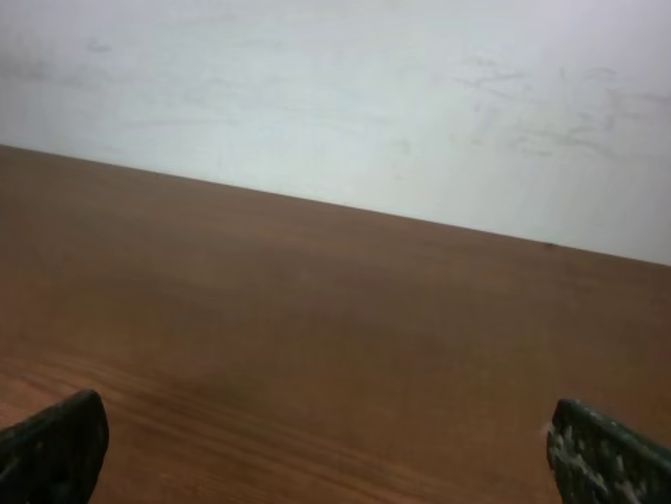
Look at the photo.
**Question:** Taking 4 cm as the threshold, is the point at 24,441 beyond it from the camera? (yes/no)
**Answer:** yes

**Question:** So how far away from us is the point at 348,332 in this picture in cm? No need to be exact. Leave out the unit.
**Answer:** 40

**Question:** quick q: the point at 422,151 farther from cam than the point at 20,402? (yes/no)
**Answer:** yes

**Question:** Is the point at 414,441 nearer the camera than the point at 512,268, or is it the reverse?
**Answer:** point at 414,441

**Question:** If I drew a straight line from the point at 20,402 to the point at 348,332, how long would it be in cm? No need to be exact. Leave out the unit.
**Answer:** 25

**Question:** What's the camera depth reading for the point at 467,119 in cm? No need to be exact. Leave out the unit.
**Answer:** 56

**Question:** What's the as-the-crow-flies distance from the point at 414,441 to the point at 467,119 in cm? No need to be exact. Leave out the unit.
**Answer:** 40

**Question:** Please compute the straight-line distance between the point at 422,151 and the point at 512,268. Answer in cm. No need to be exact. Leave out the unit.
**Answer:** 18

